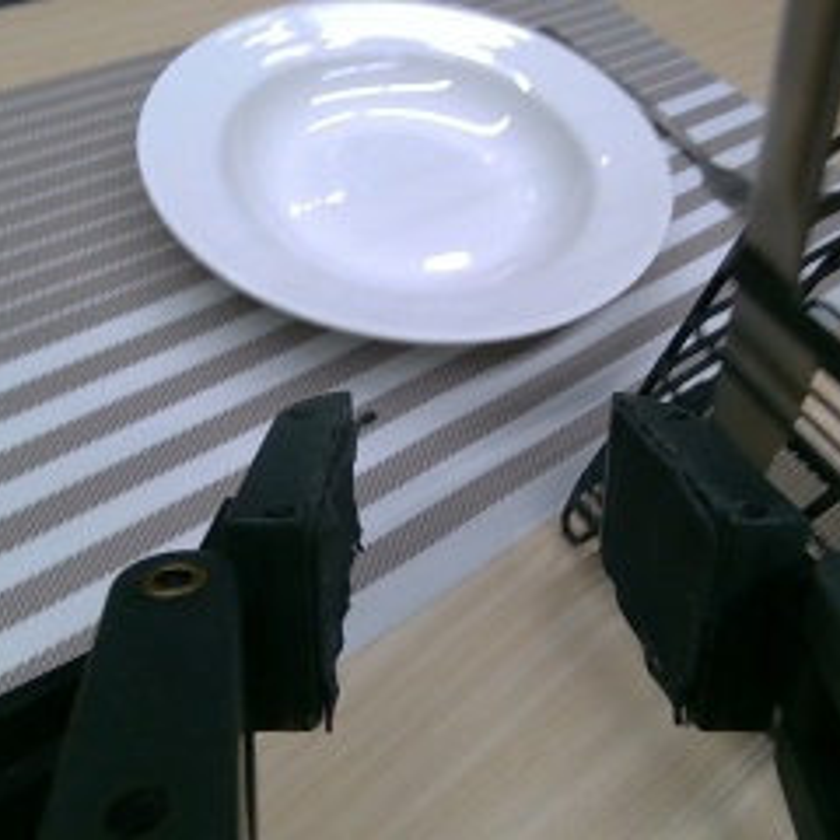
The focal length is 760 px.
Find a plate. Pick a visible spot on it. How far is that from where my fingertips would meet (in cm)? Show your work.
Where the fingertips would meet: at (488, 463), depth: about 11.2 cm
Plate: at (404, 159), depth: about 33.5 cm
Ahead = object depth - fingertip depth = 33.5 - 11.2 = 22.3 cm
Right of the fingertips: about -1.6 cm
Down from the fingertips: about -12.1 cm
Straight-line distance = sqrt(ahead^2 + right^2 + down^2) = sqrt(22.3^2 + (-1.6)^2 + (-12.1)^2) = 25.4 cm
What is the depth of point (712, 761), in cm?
21.4
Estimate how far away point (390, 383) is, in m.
0.276
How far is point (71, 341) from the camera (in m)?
0.268
